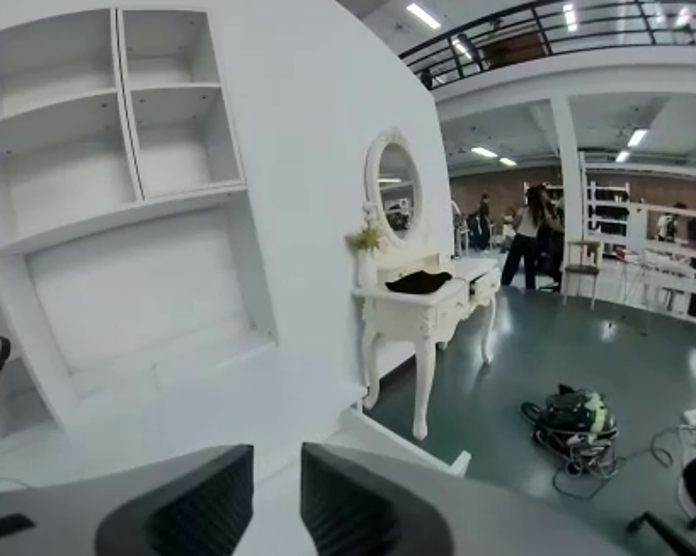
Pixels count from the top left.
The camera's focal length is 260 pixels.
The camera is separated from the white dressing table located at (422, 305) by 110 centimeters.
The point at (111, 289) is at a depth of 59 centimeters.
The camera is separated from the point at (496, 414) by 133 centimeters.
Between the point at (171, 279) and the point at (262, 529), the one more in the foreground is the point at (262, 529).
From where the picture was taken, the point at (339, 354) is about 133 centimeters away.
distance from the point at (111, 289) to the white dressing table located at (422, 305) is roughly 117 centimeters
